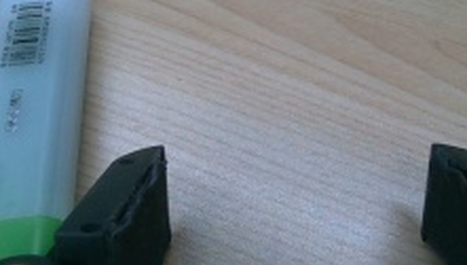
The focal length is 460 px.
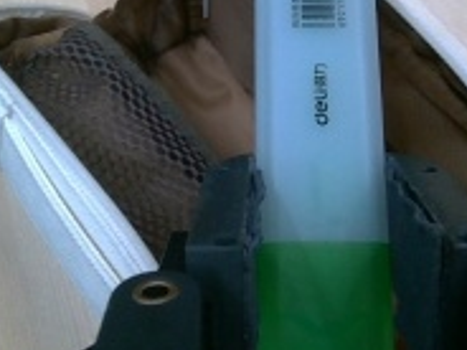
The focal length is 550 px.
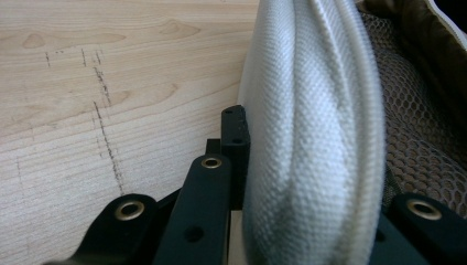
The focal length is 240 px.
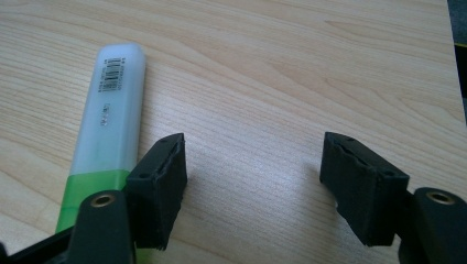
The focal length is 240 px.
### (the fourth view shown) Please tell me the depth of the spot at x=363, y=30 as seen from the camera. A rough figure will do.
Approximately 16 centimetres.

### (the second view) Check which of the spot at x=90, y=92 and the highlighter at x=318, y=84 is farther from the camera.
The spot at x=90, y=92.

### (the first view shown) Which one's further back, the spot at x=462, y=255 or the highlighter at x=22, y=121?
The highlighter at x=22, y=121.

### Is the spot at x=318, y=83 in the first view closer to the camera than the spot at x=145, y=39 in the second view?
Yep.

